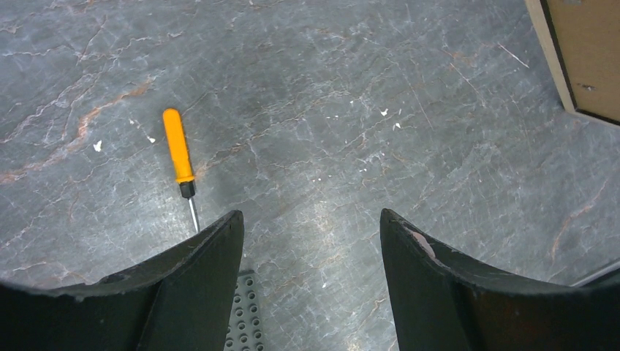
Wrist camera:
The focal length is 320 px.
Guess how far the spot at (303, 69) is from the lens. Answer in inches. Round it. 14 in
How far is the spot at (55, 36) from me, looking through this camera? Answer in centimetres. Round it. 29 cm
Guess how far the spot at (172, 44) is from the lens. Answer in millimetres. 316 mm
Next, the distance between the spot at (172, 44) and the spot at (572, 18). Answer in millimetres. 442 mm
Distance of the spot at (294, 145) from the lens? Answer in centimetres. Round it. 36 cm
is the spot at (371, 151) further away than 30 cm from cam yes
